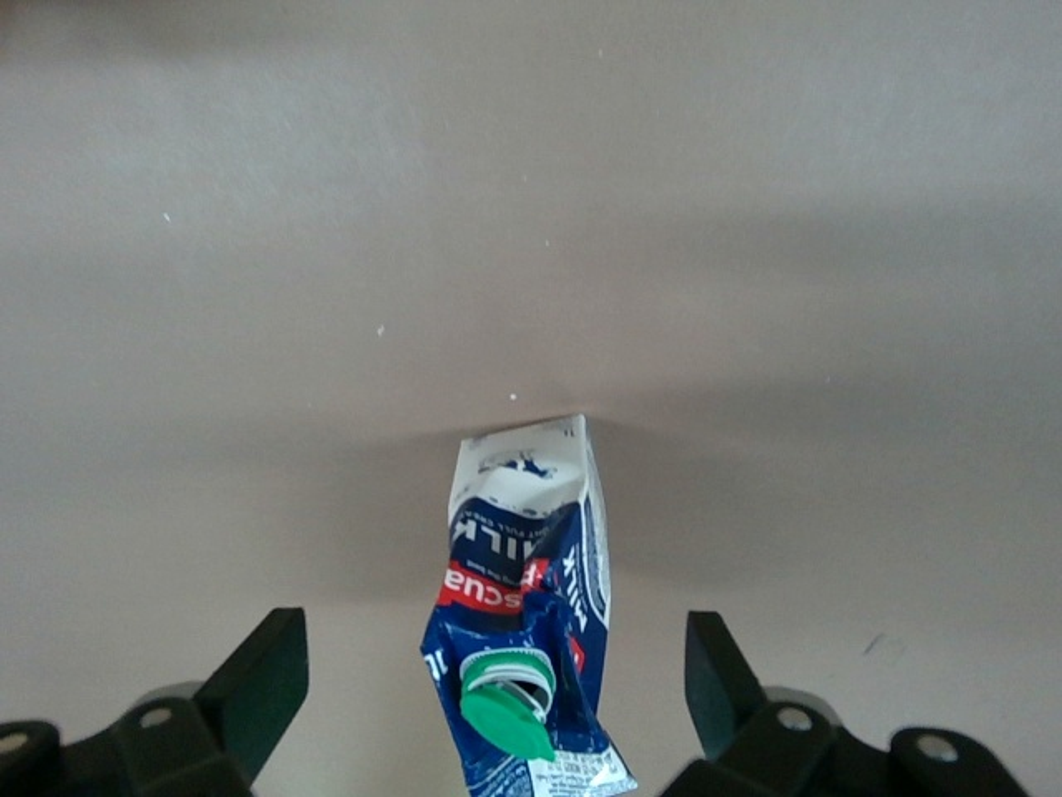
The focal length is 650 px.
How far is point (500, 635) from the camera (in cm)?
21.2
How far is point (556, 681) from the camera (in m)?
0.22
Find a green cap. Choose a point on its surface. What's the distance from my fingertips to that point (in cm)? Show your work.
Where the fingertips would meet: at (495, 648), depth ≈ 16.4 cm
Green cap: at (506, 714), depth ≈ 19.5 cm
Forward = object depth - fingertip depth = 19.5 - 16.4 = 3.1 cm
Right of the fingertips ≈ 0.1 cm
Down from the fingertips ≈ 3.2 cm
Straight-line distance = √(forward² + right² + down²) = √(3.1² + 0.1² + 3.2²) = 4.5 cm
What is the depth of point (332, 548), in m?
0.42
